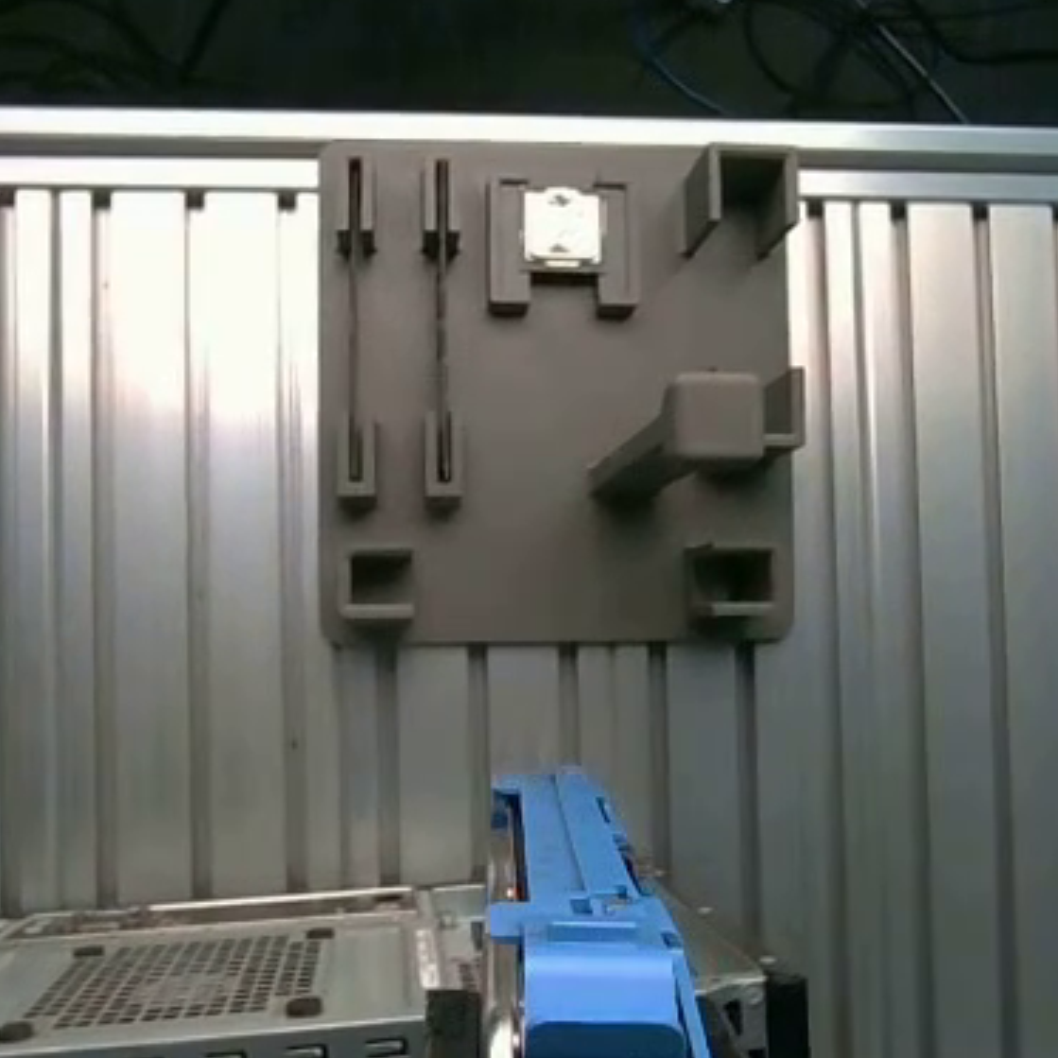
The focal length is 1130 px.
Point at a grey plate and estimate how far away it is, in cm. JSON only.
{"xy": [563, 395], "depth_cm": 48.7}
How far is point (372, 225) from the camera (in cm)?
47.2
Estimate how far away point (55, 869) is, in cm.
47.1
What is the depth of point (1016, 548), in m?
0.51
